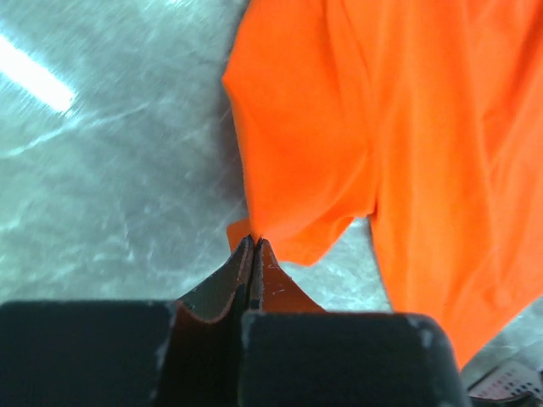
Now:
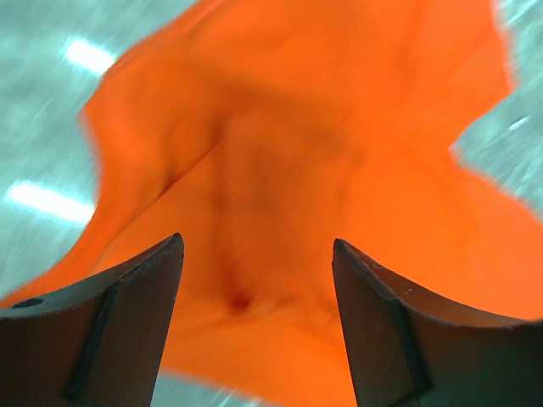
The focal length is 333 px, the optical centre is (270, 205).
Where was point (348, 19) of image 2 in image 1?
out of view
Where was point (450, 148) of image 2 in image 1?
out of view
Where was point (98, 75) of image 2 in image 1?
out of view
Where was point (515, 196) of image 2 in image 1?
out of view
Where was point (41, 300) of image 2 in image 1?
on the gripper
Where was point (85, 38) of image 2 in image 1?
out of view
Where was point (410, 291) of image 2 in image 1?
on the gripper
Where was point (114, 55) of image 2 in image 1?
out of view
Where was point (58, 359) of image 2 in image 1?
on the gripper
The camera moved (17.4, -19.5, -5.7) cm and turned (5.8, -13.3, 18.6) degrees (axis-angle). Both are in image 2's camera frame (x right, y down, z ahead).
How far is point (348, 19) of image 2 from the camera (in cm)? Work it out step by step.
Match in image 1: out of view, so can't triangulate
Estimated depth ≈ 23.5 cm
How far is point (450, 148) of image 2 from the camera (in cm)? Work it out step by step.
Match in image 1: out of view, so can't triangulate
Estimated depth ≈ 29.4 cm
